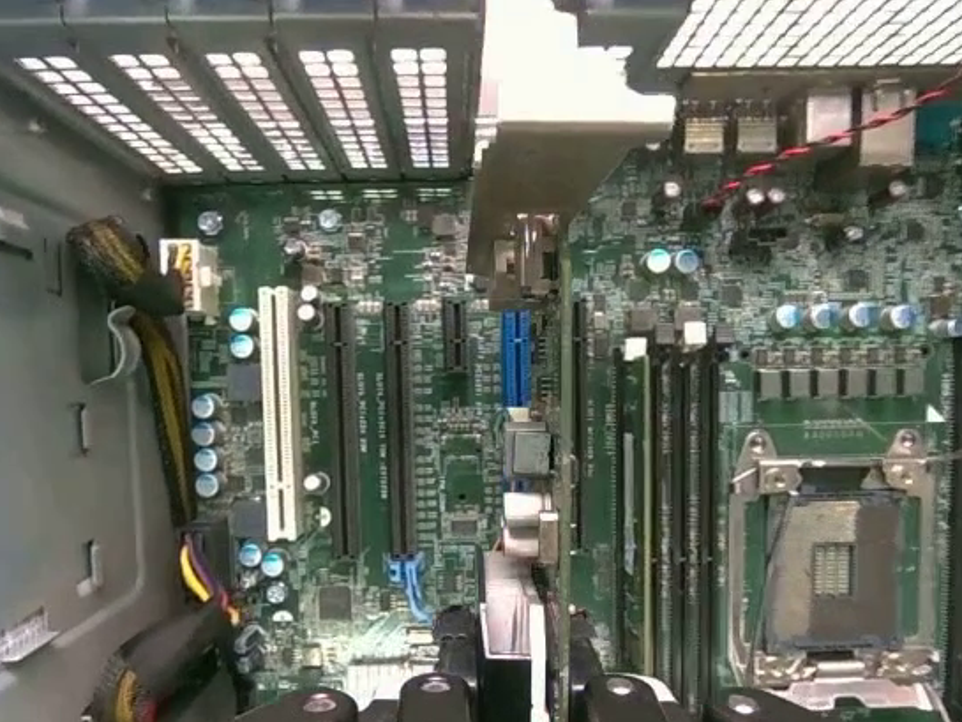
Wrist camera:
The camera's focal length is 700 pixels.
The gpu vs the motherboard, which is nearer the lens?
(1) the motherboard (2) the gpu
(2) the gpu
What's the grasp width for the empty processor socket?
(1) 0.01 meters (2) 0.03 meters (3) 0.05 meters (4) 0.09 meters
(3) 0.05 meters
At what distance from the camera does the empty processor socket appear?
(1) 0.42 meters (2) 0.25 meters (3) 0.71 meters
(2) 0.25 meters
